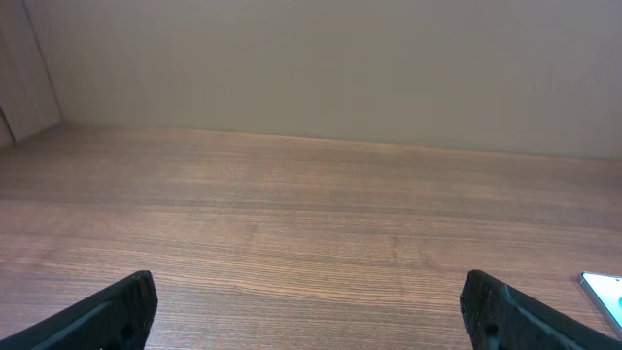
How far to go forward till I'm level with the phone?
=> ~6.9 inches.
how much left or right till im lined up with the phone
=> Right: 12.0 inches.
